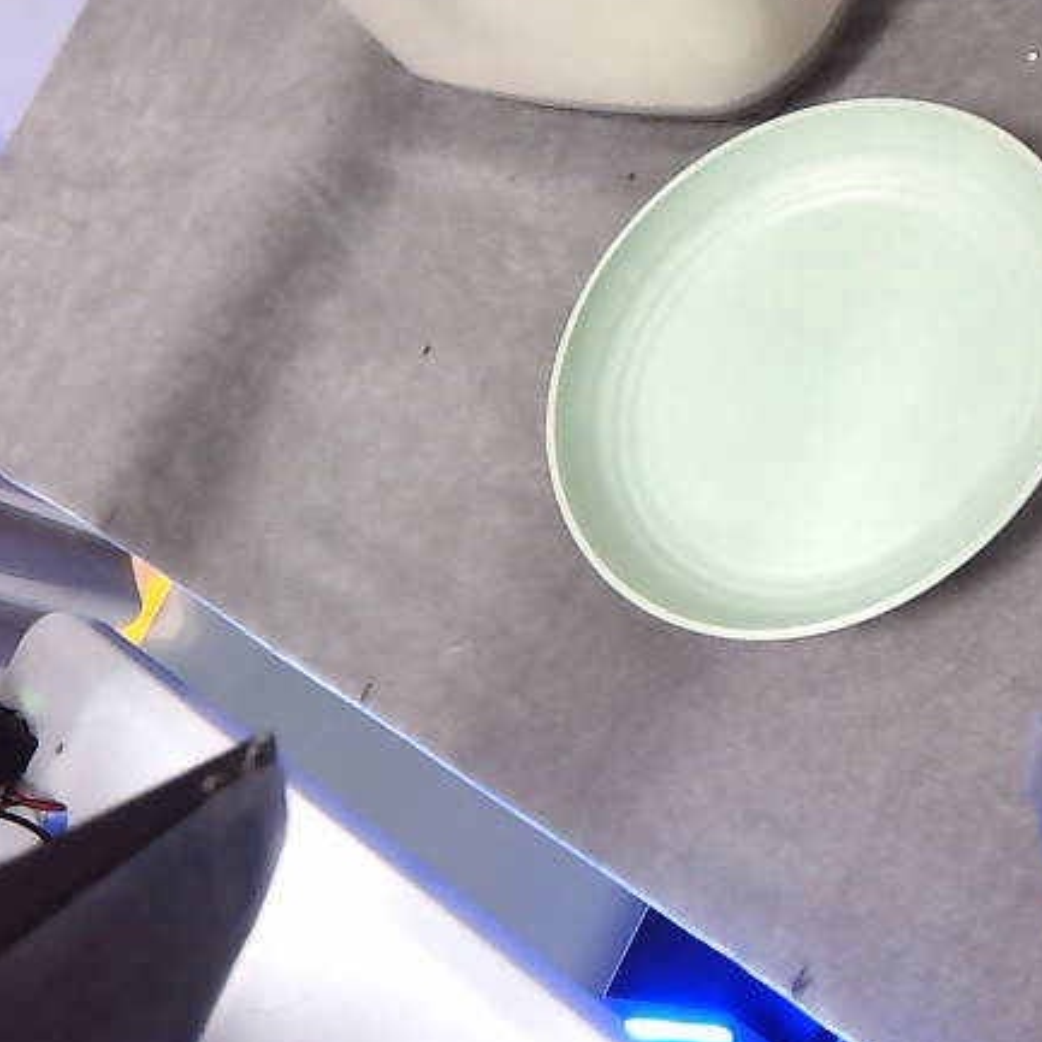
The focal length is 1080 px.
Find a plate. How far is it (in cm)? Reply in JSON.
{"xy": [824, 359], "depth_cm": 38.5}
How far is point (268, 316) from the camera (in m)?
0.551
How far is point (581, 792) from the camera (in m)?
0.385
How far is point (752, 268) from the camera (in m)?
0.412
